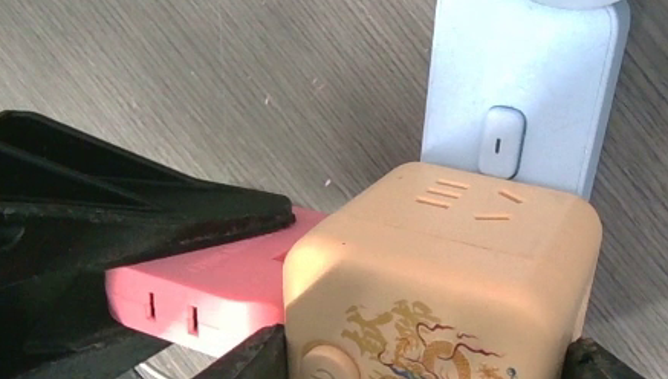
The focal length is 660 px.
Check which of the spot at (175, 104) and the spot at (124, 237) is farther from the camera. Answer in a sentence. My answer is the spot at (175, 104).
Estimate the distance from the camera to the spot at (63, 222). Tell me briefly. Depth: 15 centimetres.
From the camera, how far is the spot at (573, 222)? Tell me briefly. Around 14 centimetres.
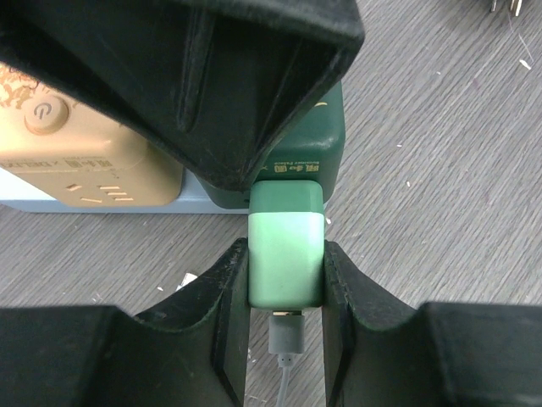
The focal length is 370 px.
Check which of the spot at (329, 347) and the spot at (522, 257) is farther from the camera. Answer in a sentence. My answer is the spot at (522, 257).
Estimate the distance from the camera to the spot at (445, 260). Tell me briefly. Depth: 19 centimetres.
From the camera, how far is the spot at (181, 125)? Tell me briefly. Around 9 centimetres.
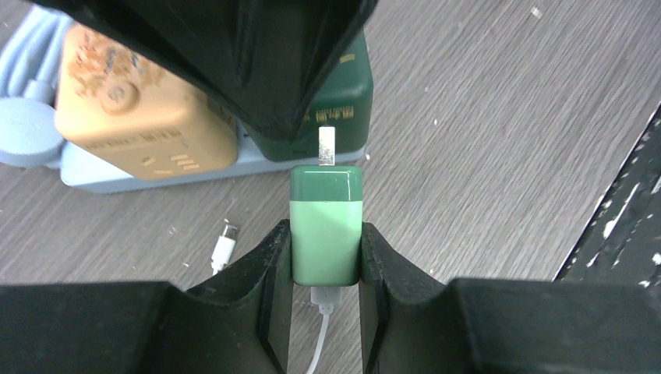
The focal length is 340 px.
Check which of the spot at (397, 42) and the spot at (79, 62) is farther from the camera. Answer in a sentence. My answer is the spot at (397, 42).
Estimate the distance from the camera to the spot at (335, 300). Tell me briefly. Depth: 13 centimetres.
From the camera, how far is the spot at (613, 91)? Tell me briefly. Around 22 centimetres.
